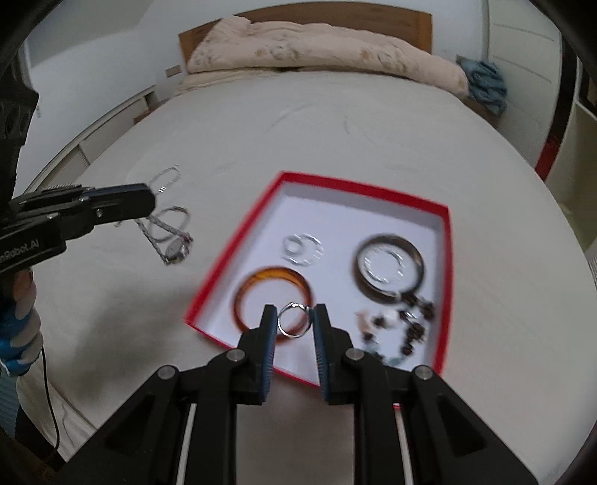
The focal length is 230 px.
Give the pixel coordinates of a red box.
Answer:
358,187
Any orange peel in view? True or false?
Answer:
false
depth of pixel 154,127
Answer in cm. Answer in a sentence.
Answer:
From the lens, pixel 154,127 is about 69.1 centimeters away.
